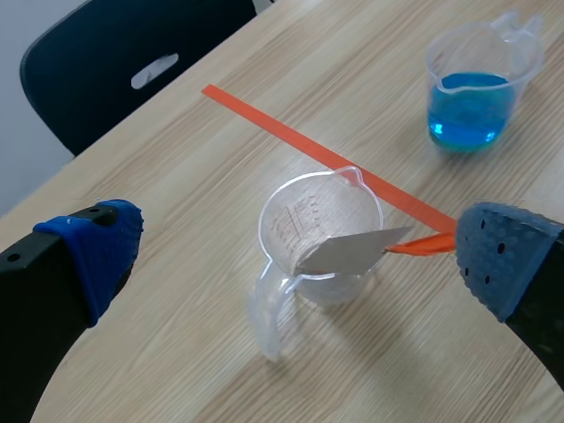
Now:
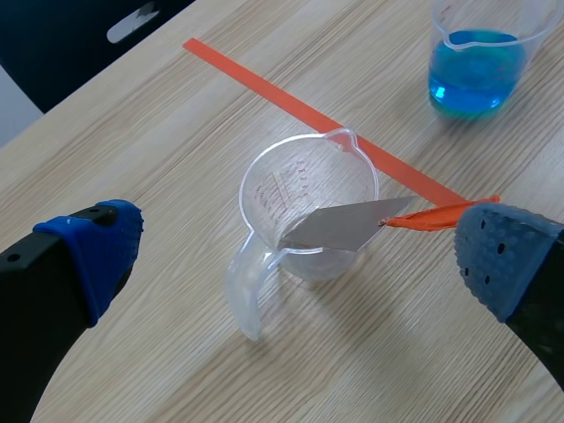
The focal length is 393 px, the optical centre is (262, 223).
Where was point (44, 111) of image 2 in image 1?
[75, 155]
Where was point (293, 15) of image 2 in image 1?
[302, 61]
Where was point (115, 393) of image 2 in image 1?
[146, 413]
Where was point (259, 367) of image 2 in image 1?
[279, 387]
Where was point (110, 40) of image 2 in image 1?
[134, 86]
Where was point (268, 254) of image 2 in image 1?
[285, 280]
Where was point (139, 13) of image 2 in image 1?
[160, 62]
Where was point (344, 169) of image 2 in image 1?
[352, 202]
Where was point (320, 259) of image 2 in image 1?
[333, 284]
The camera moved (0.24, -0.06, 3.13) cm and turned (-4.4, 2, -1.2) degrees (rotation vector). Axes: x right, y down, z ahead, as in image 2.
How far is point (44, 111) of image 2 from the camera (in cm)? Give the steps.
Match in image 1: (75, 155)
Lens distortion: small
Without the rotation = (75, 155) rotated by (4.4, -2, 1.2) degrees = (56, 118)
Shift in x = 56 − 44 = 12 px
Pixels from centre = 56 − 262 = -206 px
Depth = (focal length × move right − pixels from centre × move ahead) / shift = (393 × 0.24 − (-206) × 3.13) / 12 = (94.32 − (-644.78)) / 12 = 739.1 / 12 = 61.6 cm
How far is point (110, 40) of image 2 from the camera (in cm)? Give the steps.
Match in image 1: (134, 86)
Lens distortion: small
Without the rotation = (134, 86) rotated by (4.4, -2, 1.2) degrees = (118, 46)
Shift in x = 118 − 110 = 8 px, too small to triangulate
Estimated depth ≈ 67.9 cm
